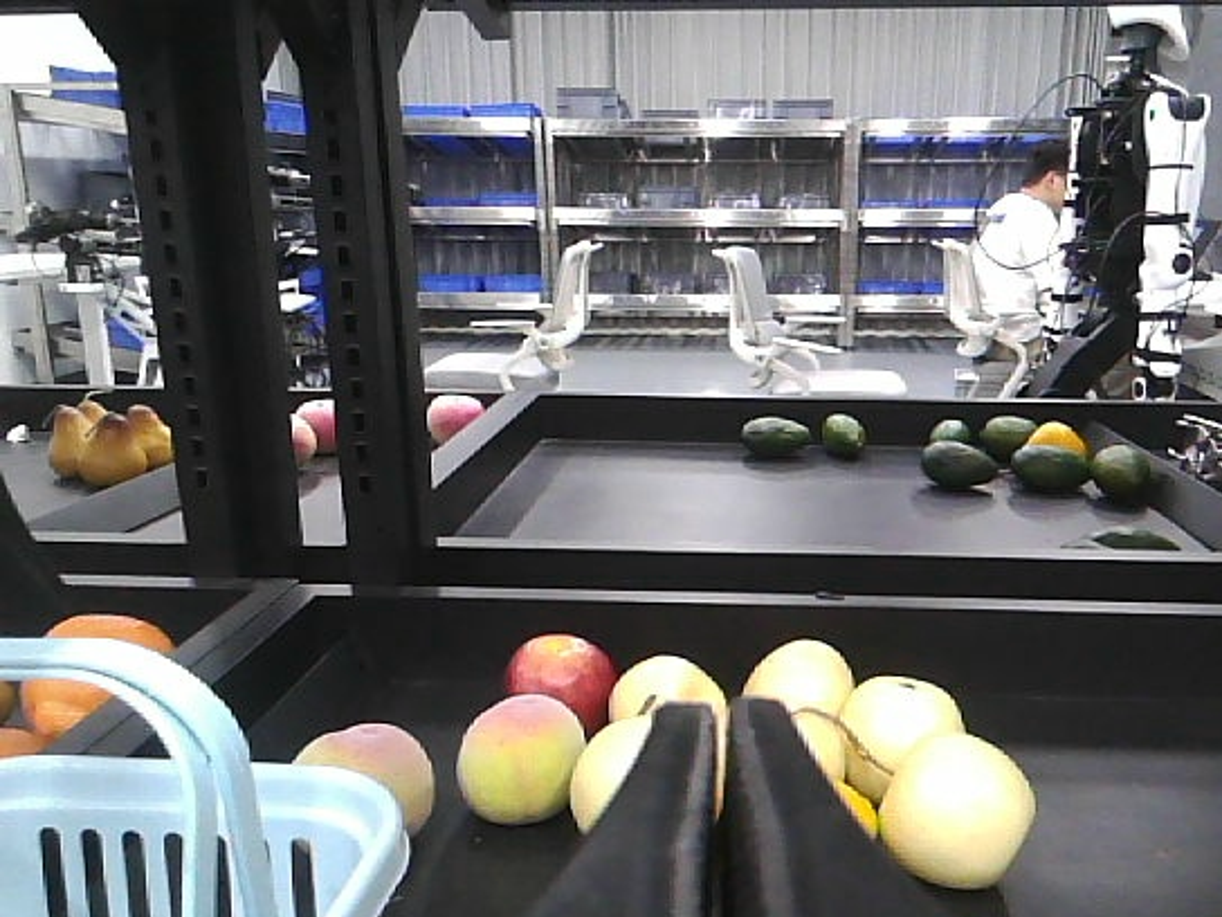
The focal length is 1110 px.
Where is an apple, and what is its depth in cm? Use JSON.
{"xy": [522, 747], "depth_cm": 65.7}
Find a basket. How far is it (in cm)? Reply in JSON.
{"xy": [192, 897], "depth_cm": 31.1}
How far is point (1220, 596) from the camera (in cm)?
92.4
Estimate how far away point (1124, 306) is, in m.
2.425
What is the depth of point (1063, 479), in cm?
137.6
